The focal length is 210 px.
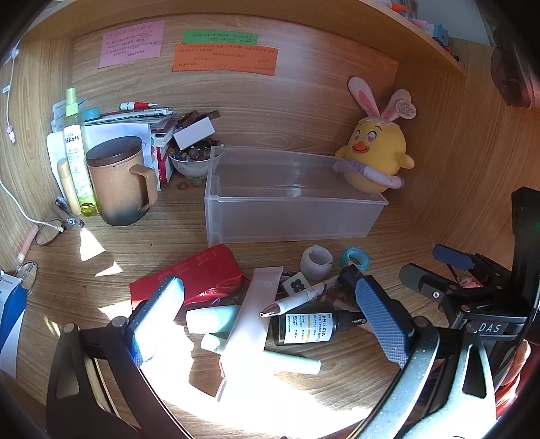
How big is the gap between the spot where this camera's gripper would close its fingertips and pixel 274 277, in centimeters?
7.1

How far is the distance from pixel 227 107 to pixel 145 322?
1.380 feet

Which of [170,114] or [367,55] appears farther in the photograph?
[367,55]

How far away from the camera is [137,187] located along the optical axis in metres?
0.24

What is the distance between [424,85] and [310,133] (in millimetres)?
321

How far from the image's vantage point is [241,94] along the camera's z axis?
37.2cm

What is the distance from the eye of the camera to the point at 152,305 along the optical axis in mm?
76

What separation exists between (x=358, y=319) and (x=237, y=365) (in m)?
0.12

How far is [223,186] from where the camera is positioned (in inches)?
14.69

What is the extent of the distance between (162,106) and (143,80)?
77 mm

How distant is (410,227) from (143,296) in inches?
18.93

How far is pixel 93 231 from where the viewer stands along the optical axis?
0.24m

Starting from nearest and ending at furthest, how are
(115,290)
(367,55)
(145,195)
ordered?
1. (115,290)
2. (145,195)
3. (367,55)

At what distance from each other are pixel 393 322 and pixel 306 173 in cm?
35.8

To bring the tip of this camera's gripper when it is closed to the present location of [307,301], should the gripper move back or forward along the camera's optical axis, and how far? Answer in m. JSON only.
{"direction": "forward", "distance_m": 0.047}

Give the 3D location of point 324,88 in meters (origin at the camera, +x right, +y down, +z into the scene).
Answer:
(0.124, -0.295, 0.393)

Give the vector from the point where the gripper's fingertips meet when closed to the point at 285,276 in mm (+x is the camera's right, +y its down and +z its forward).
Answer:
(17, 28, 87)

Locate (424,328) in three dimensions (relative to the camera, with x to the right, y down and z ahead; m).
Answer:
(0.060, 0.043, 0.056)

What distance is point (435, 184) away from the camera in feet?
1.09

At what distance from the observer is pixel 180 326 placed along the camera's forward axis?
171mm

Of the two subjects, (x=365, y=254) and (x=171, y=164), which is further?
(x=171, y=164)

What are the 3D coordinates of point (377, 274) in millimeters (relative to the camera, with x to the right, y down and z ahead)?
(153, 80, 261)

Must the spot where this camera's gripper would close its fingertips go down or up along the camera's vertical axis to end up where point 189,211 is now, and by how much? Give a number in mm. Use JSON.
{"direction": "up", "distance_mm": 46}

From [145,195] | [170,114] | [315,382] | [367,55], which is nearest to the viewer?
[315,382]

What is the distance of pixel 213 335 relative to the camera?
0.542ft

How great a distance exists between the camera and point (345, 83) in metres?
0.39
